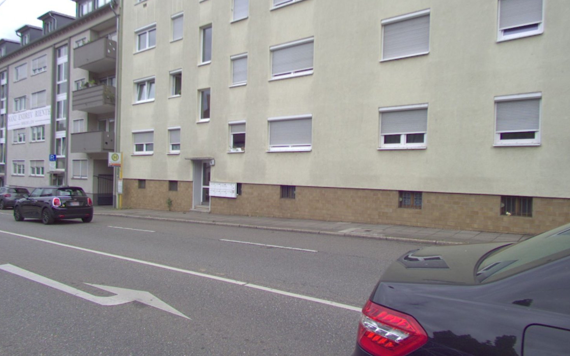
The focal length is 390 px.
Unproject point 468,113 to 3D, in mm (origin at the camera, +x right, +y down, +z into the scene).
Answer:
(5386, -1864, 11620)

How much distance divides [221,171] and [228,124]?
2112 mm

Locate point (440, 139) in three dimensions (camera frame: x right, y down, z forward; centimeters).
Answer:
(474, -116, 1207)

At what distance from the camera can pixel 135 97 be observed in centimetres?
2253

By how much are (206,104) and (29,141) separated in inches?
830

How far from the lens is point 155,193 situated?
68.7 ft

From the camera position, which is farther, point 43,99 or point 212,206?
point 43,99

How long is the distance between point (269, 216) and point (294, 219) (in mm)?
1274

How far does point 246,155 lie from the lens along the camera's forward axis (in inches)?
665

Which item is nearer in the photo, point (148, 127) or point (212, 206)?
point (212, 206)

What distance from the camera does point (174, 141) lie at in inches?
795

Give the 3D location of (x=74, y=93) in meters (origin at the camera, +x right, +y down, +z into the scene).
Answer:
(-15.12, -5.92, 27.26)

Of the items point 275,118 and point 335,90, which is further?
point 275,118

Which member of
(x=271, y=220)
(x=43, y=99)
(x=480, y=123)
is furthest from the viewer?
(x=43, y=99)

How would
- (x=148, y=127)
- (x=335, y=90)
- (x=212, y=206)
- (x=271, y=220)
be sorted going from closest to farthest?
1. (x=335, y=90)
2. (x=271, y=220)
3. (x=212, y=206)
4. (x=148, y=127)

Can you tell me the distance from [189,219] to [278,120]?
5635 mm

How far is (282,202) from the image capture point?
1574cm

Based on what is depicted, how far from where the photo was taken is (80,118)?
87.0 feet

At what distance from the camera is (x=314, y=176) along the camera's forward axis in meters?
14.8

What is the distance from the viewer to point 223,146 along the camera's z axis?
17.7 metres

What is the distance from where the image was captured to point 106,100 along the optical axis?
2307cm

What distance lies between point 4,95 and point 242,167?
32479 mm

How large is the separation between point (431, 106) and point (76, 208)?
12464 millimetres
